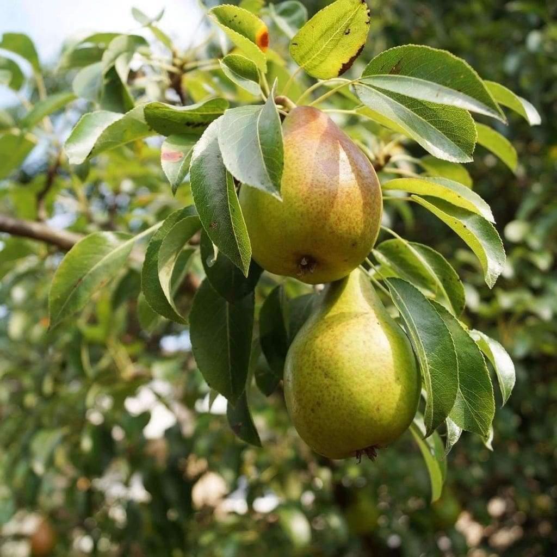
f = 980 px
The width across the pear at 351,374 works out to 6.8 cm.
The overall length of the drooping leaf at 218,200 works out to 6.7 cm.
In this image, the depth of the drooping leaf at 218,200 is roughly 45.6 cm.
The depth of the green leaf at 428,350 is 48.4 cm.
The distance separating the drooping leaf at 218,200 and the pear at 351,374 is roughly 10.8 cm.
